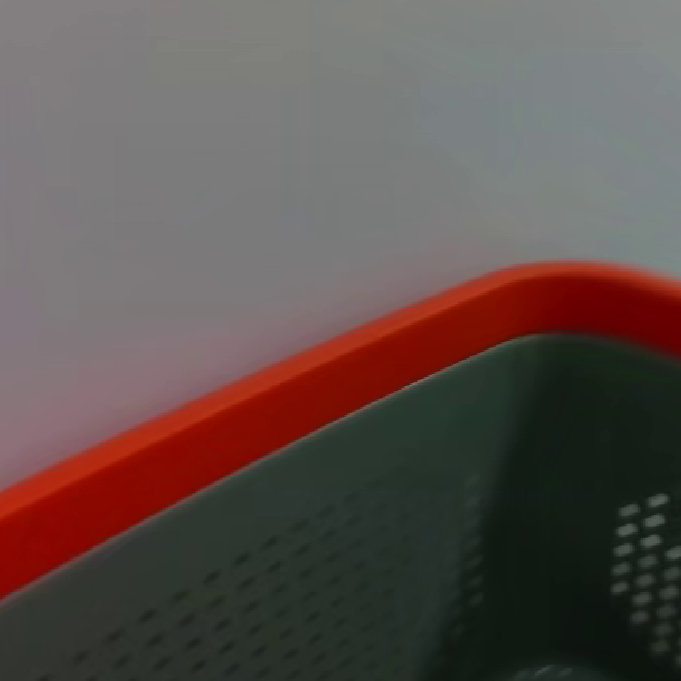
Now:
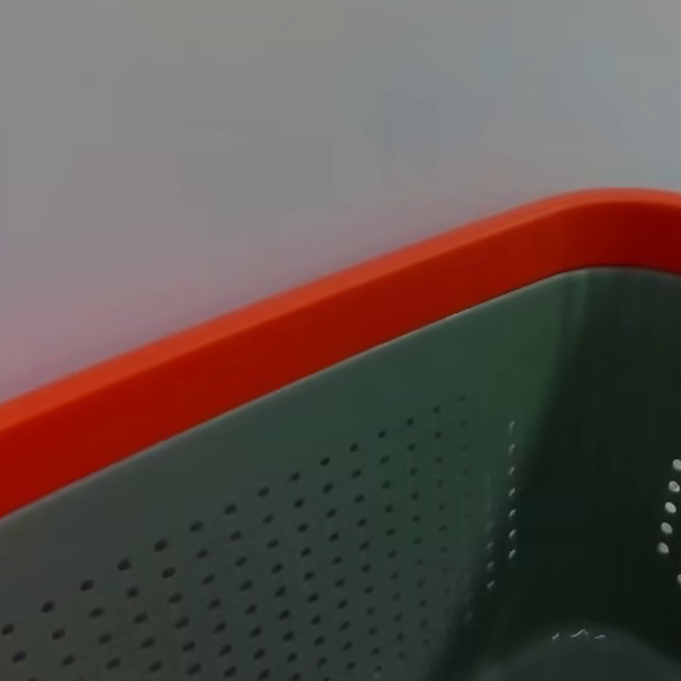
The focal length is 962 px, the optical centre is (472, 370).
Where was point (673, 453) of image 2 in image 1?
[622, 501]
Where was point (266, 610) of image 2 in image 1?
[248, 668]
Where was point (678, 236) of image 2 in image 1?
[621, 302]
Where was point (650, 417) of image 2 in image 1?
[603, 466]
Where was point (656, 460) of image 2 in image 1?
[607, 506]
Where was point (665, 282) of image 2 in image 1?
[612, 343]
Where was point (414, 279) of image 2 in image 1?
[378, 353]
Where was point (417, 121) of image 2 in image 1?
[377, 208]
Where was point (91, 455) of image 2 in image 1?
[81, 536]
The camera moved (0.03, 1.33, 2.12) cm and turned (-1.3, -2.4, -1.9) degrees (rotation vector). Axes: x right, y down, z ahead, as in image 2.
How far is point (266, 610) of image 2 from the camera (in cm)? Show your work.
Match in image 1: (248, 668)
Lens distortion: small
Corrected for the turn = (248, 668) rotated by (1.3, 2.4, 1.9) degrees = (282, 635)
Disparity in y = 635 - 610 = 25 px
Pixels from centre = 635 - 370 = 265 px
Depth = (focal length · move down - pixels from centre · move ahead) / disparity = (962 · 1.33 - 265 · 2.12) / 25 = (1279.46 - 561.8) / 25 = 717.66 / 25 = 28.7 cm
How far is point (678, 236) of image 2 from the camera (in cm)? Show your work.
Match in image 1: (621, 302)
Lens distortion: small
Corrected for the turn = (621, 302) rotated by (1.3, 2.4, 1.9) degrees = (665, 285)
Disparity in y = 285 - 236 = 49 px
Pixels from centre = 285 - 370 = -85 px
Depth = (focal length · move down - pixels from centre · move ahead) / disparity = (962 · 1.33 - (-85) · 2.12) / 49 = (1279.46 - (-180.2)) / 49 = 1459.66 / 49 = 29.8 cm
